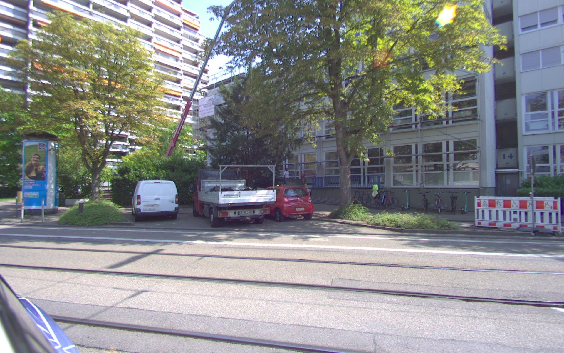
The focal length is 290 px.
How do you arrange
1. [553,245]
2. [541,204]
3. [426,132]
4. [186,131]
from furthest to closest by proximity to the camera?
1. [186,131]
2. [426,132]
3. [541,204]
4. [553,245]

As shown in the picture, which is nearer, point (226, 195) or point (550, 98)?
point (226, 195)

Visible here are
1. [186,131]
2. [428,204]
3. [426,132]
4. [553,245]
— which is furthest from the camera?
[186,131]

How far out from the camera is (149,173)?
65.0 feet

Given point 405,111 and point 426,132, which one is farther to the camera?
point 405,111

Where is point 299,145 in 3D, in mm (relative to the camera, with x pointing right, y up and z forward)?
(1295, 1691, 17204)

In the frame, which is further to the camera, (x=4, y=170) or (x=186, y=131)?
(x=186, y=131)

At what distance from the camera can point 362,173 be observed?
2178 cm

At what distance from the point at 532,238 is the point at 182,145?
183 ft

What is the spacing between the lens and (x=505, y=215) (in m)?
14.1

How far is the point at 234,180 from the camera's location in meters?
13.1

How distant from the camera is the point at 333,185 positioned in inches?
932

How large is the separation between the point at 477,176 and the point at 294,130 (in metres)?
11.1

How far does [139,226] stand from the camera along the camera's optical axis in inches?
433

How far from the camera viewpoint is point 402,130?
20.0 meters

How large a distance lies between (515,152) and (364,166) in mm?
11638

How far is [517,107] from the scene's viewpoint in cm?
2156

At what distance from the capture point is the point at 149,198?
12.4m

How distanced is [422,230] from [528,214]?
977 centimetres

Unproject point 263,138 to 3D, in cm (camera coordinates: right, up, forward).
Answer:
(-79, 200, 1632)

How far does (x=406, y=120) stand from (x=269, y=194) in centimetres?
1403

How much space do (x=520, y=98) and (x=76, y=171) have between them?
32118 millimetres

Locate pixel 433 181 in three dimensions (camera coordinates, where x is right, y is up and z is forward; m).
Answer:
(10.00, -0.39, 18.77)
